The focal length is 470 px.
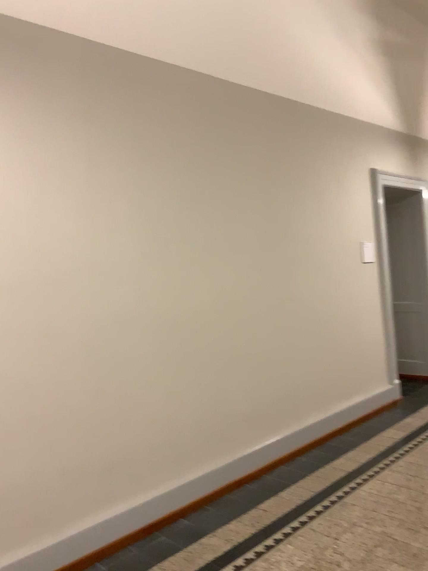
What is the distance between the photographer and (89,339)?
2746mm

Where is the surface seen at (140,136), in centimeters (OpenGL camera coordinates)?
(-47, 93, -307)

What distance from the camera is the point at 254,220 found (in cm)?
379

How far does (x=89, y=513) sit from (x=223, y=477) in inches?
40.6

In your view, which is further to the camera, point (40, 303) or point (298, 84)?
point (298, 84)

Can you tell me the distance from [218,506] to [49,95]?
2725 millimetres

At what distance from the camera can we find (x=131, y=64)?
120 inches

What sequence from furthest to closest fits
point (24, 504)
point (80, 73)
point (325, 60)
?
point (325, 60) > point (80, 73) > point (24, 504)

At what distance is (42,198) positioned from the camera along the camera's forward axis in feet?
8.52

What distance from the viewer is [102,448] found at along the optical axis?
9.09ft

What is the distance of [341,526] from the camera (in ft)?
9.04

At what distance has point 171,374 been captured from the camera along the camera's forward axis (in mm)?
3156

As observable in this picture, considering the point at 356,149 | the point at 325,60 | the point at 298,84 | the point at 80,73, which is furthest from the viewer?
the point at 356,149

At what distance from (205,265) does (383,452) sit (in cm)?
206

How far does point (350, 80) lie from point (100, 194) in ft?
10.7

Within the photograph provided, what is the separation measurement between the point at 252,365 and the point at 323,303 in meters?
1.10

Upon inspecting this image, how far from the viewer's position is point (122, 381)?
289 cm

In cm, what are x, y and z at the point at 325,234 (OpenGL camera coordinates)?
(106, 43, -448)

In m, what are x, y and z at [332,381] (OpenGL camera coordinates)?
(1.11, -0.95, -4.43)

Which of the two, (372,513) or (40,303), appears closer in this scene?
(40,303)

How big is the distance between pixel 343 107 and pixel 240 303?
2.49 m

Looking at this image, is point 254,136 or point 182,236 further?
point 254,136

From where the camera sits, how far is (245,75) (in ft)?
12.5
